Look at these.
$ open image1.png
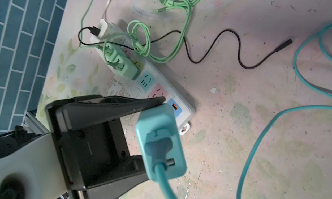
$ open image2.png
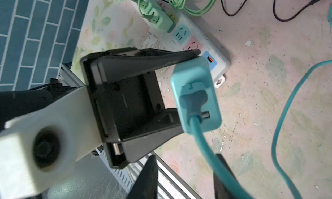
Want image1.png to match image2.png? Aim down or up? down
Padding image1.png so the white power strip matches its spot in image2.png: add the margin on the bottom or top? bottom
